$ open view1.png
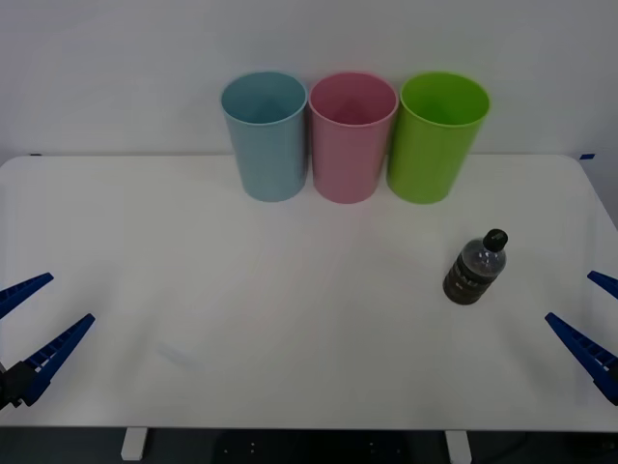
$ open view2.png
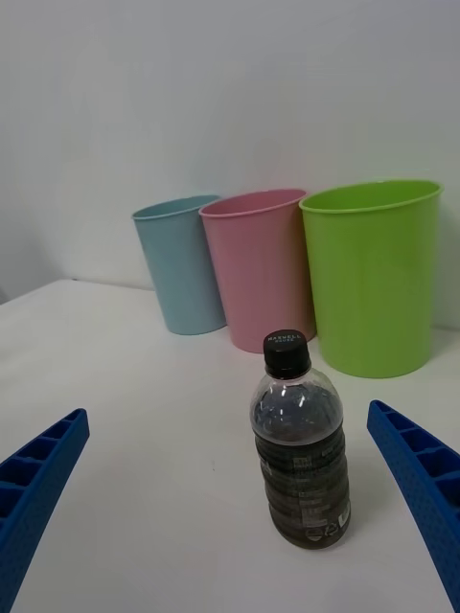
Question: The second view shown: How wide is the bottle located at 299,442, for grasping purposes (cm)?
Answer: approx. 6.6 cm

